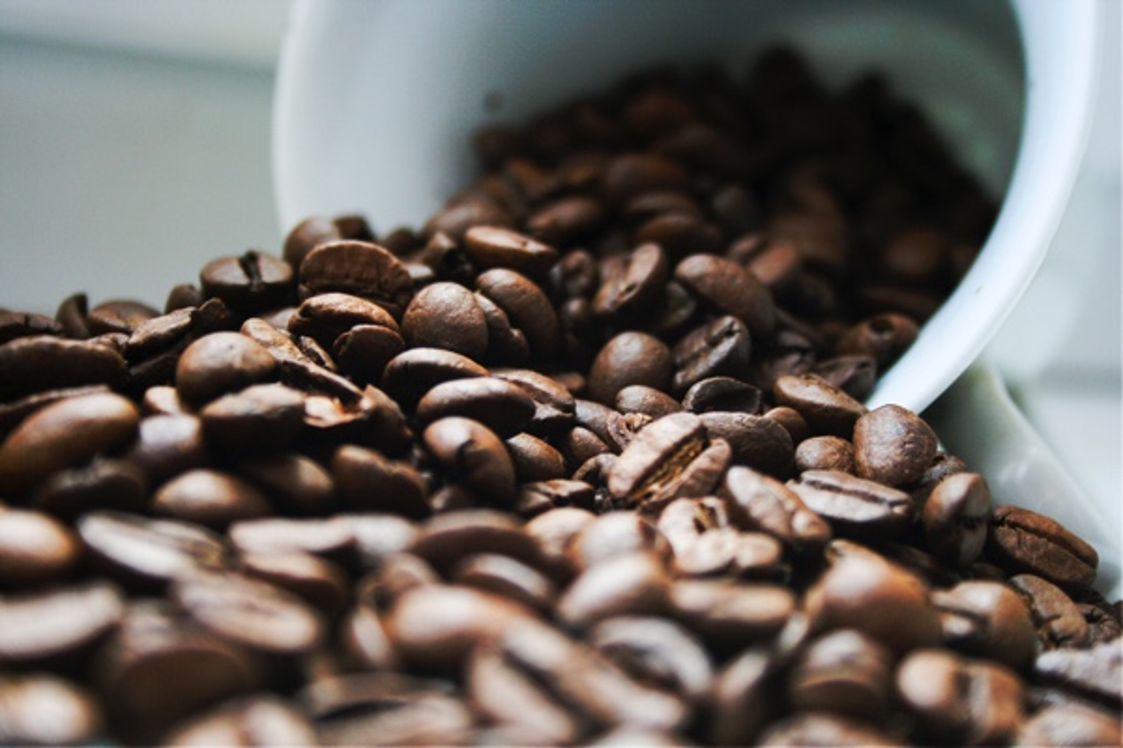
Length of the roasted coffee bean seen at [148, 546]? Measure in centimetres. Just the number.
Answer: 1.1
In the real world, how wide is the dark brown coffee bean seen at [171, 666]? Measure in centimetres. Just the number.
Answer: 0.8
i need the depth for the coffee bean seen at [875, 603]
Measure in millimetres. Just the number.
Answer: 113
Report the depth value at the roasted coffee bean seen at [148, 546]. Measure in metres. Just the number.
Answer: 0.112
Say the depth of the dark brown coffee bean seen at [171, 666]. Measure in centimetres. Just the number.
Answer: 10.3
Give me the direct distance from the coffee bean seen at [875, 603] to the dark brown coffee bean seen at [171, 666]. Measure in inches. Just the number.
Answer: 2.0
